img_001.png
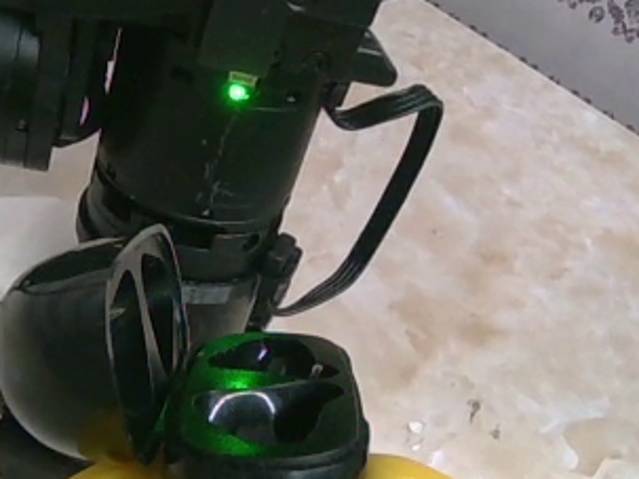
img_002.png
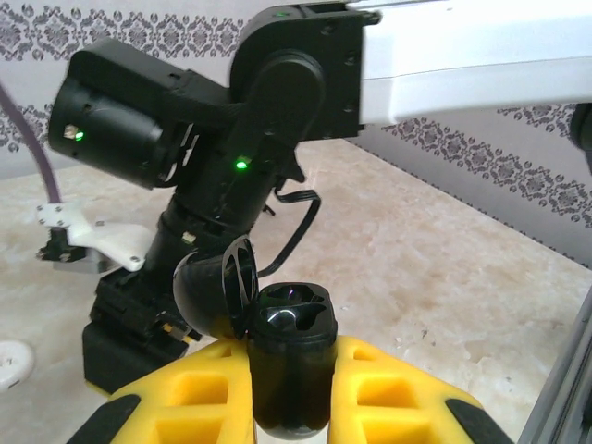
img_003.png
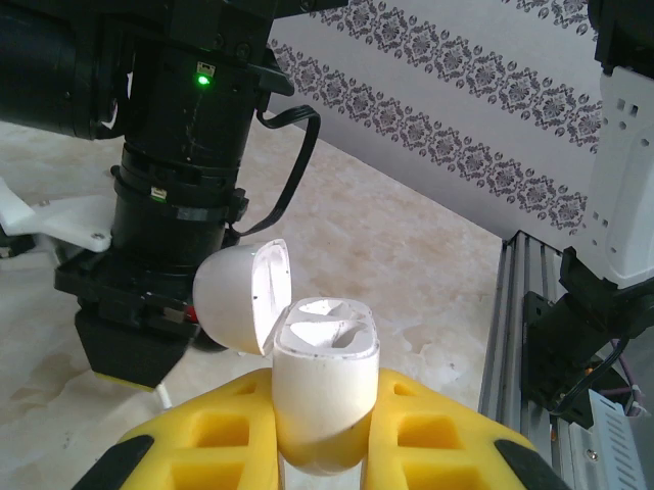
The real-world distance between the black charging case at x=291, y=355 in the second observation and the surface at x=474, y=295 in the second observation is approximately 52.5 cm.
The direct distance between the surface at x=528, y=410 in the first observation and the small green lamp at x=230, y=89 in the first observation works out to 30.1 cm.
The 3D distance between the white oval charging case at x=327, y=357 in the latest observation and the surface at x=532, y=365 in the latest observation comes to 43.3 cm.
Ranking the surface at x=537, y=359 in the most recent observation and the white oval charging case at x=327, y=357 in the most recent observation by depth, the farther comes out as the surface at x=537, y=359 in the most recent observation.
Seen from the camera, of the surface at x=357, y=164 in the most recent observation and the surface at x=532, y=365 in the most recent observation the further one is the surface at x=357, y=164 in the most recent observation.
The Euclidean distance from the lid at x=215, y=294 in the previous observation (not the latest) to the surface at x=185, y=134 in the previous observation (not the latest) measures 15.4 cm.
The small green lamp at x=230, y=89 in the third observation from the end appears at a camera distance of 19.5 cm.
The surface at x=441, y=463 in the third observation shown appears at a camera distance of 5.7 cm.
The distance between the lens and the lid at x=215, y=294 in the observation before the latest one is 7.6 cm.
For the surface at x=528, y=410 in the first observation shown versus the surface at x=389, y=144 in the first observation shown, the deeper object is the surface at x=389, y=144 in the first observation shown.
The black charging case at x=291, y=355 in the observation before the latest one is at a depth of 7.4 cm.
